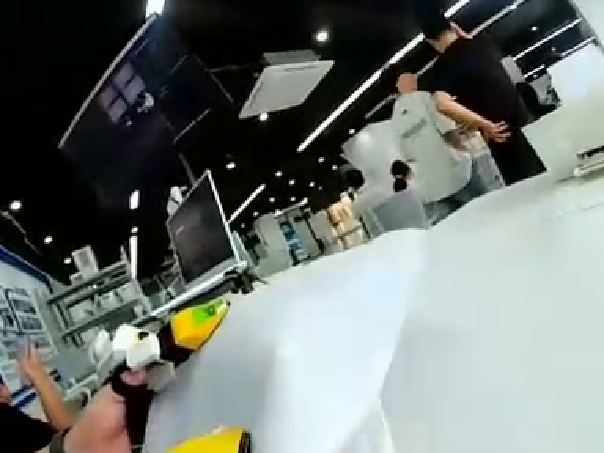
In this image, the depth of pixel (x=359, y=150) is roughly 6.4 metres.
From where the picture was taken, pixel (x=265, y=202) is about 5.4 metres away.
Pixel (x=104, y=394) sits 0.2 metres from the camera.
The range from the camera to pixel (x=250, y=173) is 5.6 metres.
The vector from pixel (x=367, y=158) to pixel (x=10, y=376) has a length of 6.4 metres.
